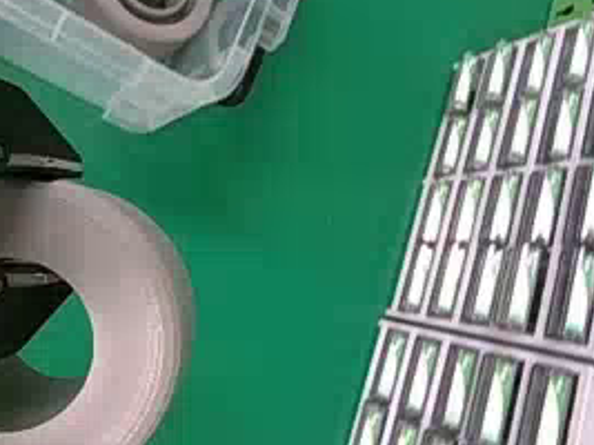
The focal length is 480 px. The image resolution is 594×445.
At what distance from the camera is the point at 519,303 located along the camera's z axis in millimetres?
412

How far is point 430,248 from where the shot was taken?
52.9 cm

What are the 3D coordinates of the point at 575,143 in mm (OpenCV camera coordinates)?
(248, -71, 438)

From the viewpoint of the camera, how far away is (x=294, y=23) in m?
0.496

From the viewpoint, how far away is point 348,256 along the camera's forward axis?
0.522 meters

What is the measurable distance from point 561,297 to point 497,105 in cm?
23.0

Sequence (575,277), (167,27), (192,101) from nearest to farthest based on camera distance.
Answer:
(192,101) < (167,27) < (575,277)

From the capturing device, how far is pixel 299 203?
491 mm

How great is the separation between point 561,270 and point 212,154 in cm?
31.5

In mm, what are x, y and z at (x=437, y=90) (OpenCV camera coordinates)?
(173, -164, 602)

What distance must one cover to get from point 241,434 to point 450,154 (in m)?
0.375

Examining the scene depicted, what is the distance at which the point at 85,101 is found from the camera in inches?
14.99

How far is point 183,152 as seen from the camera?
42.7 centimetres

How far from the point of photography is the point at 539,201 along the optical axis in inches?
17.40

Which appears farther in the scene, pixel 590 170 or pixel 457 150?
pixel 457 150

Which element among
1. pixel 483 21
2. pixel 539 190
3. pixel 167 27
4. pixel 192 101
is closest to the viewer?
pixel 192 101

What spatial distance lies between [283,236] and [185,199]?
107 mm

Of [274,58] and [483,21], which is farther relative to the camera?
[483,21]

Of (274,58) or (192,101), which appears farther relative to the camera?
(274,58)

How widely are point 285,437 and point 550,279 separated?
0.285 m

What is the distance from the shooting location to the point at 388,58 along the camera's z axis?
561mm

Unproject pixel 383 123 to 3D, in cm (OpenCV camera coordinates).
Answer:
(9.8, -11.3, 55.4)

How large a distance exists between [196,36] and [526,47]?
359 mm
